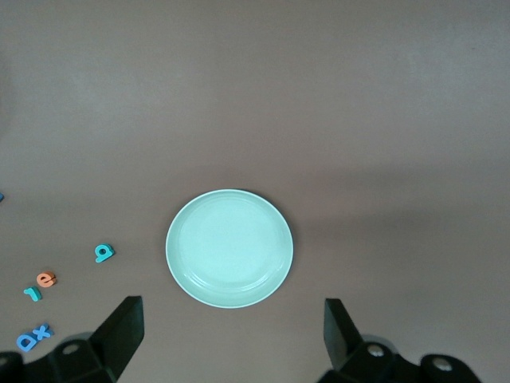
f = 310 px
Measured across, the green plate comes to 199 millimeters.
